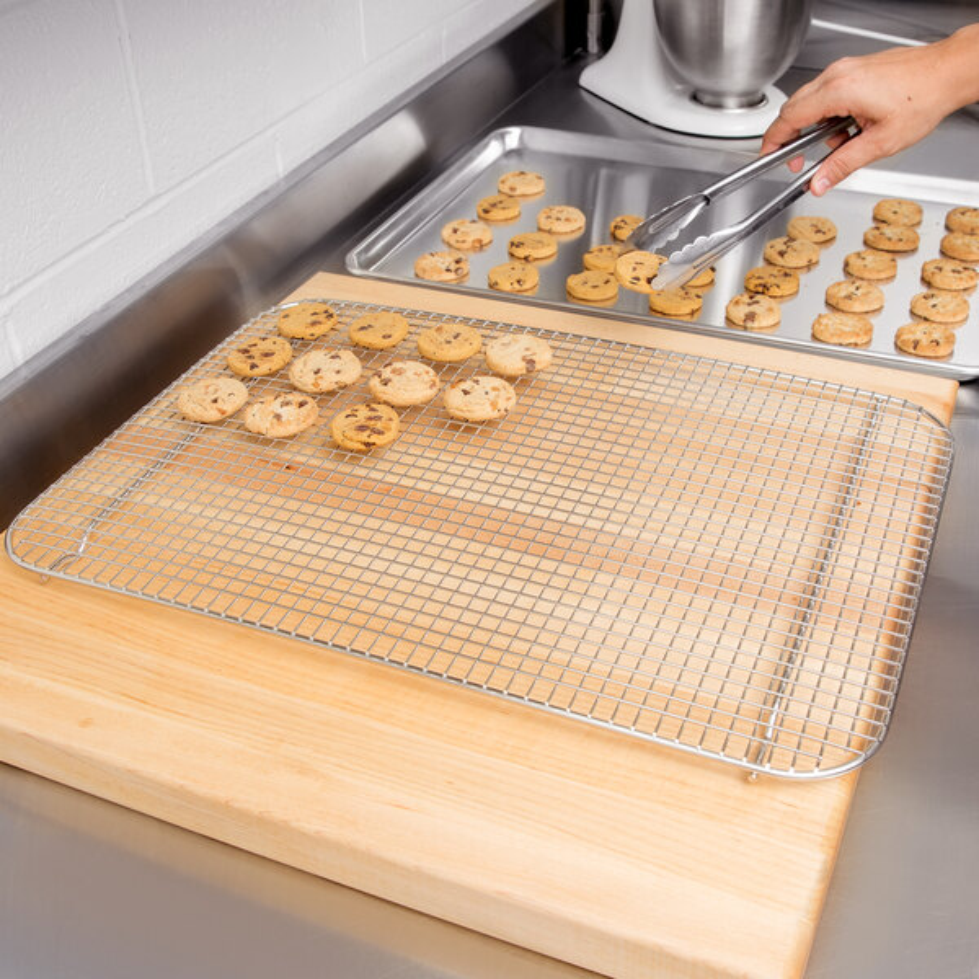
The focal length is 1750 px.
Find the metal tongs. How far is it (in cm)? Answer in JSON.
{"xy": [707, 196], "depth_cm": 157.6}
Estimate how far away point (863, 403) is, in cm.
151.1
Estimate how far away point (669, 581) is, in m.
1.349
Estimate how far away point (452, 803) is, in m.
1.209
